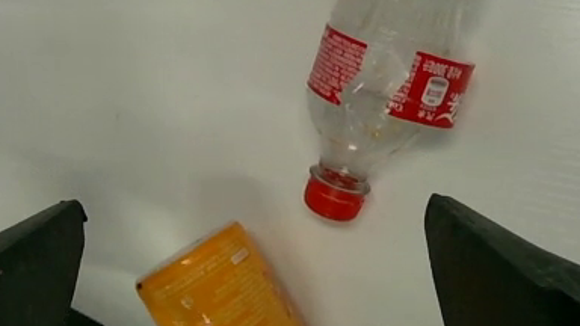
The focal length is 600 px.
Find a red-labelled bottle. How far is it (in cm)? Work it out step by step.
Location: (393, 79)
Edges: (322, 34), (469, 82)
Span in pixels = √((469 - 322)² + (82 - 34)²) = 155 px
Actual span ≈ 7.0 cm
Distance from the camera = focal length · actual span / span in pixels = 600 · 7.0 / 155 = 27.1 cm
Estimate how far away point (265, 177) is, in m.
0.35
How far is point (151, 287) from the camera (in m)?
0.29
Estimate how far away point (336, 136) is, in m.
0.29
